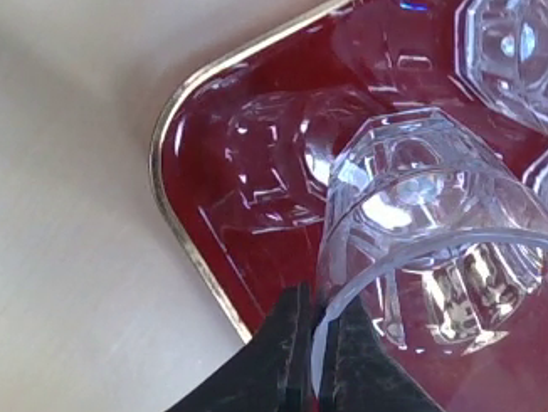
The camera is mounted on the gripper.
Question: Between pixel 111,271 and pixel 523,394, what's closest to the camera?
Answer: pixel 523,394

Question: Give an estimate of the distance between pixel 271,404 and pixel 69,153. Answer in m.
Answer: 0.123

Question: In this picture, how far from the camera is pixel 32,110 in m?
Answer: 0.181

